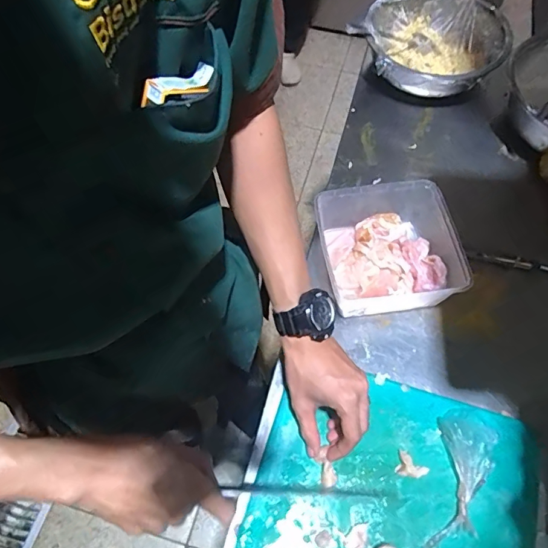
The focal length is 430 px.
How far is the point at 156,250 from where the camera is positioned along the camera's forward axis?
1.043 feet

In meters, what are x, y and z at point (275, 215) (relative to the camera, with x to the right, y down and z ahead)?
(0.002, -0.057, 0.427)

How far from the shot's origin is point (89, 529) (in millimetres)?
1127

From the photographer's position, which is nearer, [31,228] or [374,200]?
[31,228]

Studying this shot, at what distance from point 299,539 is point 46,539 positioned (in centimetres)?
101.4

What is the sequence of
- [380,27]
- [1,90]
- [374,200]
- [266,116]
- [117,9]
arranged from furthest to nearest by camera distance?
[380,27] → [374,200] → [266,116] → [117,9] → [1,90]

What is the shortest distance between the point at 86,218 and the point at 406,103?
0.653m

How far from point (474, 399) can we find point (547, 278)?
0.234 meters

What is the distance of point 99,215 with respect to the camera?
26.5cm

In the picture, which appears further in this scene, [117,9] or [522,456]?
[522,456]

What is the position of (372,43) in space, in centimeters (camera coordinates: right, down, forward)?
(16.3, -37.9, 72.8)

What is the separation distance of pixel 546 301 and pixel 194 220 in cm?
55.1

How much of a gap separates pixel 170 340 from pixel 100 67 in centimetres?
25.0

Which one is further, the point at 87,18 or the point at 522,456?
the point at 522,456

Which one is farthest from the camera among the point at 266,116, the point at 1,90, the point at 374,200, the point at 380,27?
the point at 380,27

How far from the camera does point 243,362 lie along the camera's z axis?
21.49 inches

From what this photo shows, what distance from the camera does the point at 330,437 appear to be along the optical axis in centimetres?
48.5

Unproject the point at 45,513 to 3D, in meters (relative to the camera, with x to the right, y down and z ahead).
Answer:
(-0.613, 0.646, 1.147)

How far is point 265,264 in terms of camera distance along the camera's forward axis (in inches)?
17.42

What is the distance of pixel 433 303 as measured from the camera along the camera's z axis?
56.0cm

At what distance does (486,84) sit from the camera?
765 millimetres

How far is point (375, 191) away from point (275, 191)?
0.733ft

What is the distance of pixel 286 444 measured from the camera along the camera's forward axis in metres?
0.484
